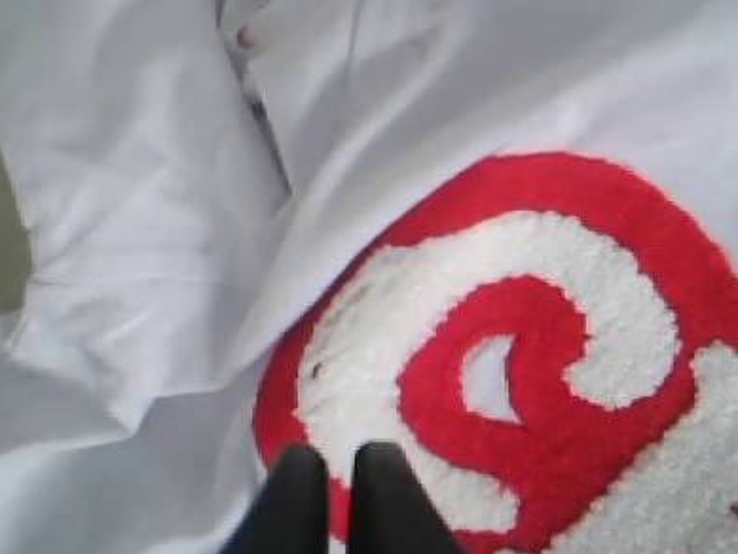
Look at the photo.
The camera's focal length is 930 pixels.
pixel x=177, y=363-pixel x=313, y=232 closer to camera: Pixel x=313, y=232
more remote of pixel x=36, y=492 and pixel x=270, y=537: Pixel x=36, y=492
pixel x=177, y=363 ↔ pixel x=594, y=513 distance: 86 millimetres
range pixel x=313, y=232 to pixel x=471, y=69: 39 millimetres
pixel x=36, y=492 / pixel x=270, y=537 distance: 140 millimetres
estimated depth of pixel x=471, y=69: 163 millimetres
pixel x=594, y=513 camera range: 172 millimetres
depth reading for pixel x=202, y=128: 179 millimetres
